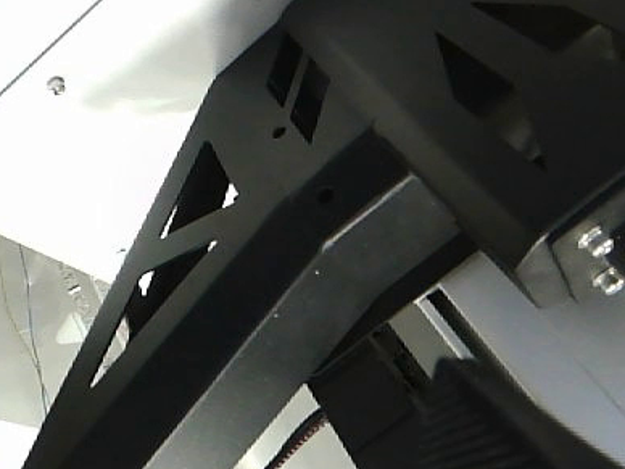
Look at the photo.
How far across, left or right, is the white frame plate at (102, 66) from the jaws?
It's 5.0 centimeters left.
